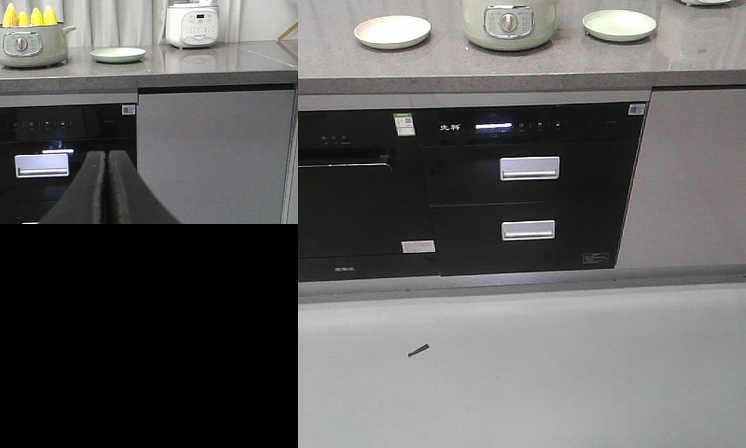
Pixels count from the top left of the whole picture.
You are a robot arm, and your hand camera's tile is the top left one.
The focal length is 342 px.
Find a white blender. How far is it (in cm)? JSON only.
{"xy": [192, 1], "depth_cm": 143.2}
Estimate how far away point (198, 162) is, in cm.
106.9
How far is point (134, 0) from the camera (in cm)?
156.0
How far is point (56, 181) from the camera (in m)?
1.08
